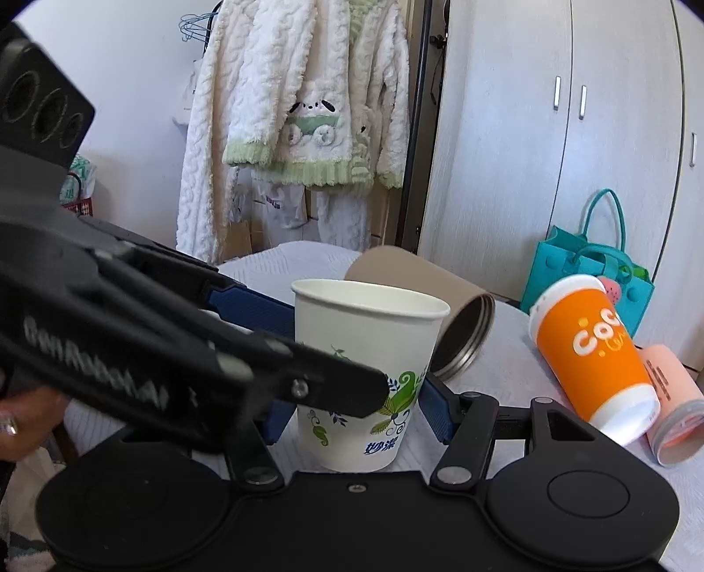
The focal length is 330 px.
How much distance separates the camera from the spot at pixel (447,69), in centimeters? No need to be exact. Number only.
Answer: 69
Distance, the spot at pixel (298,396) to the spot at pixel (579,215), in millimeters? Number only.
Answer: 865
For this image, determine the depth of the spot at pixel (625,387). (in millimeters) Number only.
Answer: 153
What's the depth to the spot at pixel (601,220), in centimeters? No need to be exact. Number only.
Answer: 63
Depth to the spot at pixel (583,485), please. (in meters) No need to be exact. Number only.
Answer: 0.05
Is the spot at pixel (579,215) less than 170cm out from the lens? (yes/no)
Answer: Yes
